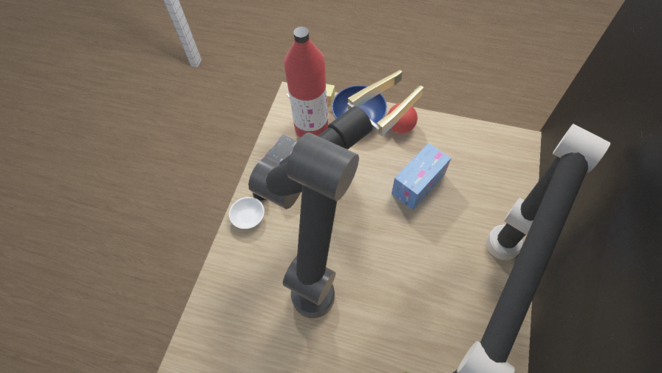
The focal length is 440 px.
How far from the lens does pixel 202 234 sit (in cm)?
192.7

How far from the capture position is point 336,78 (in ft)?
7.695

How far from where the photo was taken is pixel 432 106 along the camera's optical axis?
7.338 ft

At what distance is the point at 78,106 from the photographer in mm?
2301

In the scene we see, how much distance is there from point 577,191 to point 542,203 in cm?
5.2

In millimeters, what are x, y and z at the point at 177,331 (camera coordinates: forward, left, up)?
(902, 315, -298)

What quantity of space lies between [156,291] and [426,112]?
1326 mm

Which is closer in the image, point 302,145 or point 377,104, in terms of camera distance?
point 302,145

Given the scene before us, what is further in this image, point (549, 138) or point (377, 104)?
point (377, 104)

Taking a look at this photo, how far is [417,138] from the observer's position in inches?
44.07

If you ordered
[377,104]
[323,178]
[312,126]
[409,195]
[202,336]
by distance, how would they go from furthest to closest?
[377,104] → [312,126] → [409,195] → [202,336] → [323,178]

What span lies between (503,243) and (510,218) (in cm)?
11.0

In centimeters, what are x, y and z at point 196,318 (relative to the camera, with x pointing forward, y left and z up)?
(91.4, 27.9, -27.4)

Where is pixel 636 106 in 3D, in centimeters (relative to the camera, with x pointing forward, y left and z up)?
(66.2, -46.0, 12.1)

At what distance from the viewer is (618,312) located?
583mm

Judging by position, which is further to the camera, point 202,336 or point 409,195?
point 409,195

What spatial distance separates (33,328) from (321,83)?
5.281 ft

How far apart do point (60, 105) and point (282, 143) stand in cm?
178.1

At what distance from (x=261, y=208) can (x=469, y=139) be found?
547 millimetres

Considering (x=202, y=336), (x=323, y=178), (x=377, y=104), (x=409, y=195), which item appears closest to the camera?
(x=323, y=178)

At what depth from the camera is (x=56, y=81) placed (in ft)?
7.835

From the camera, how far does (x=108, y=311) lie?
1.775 meters

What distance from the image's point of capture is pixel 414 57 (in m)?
2.406
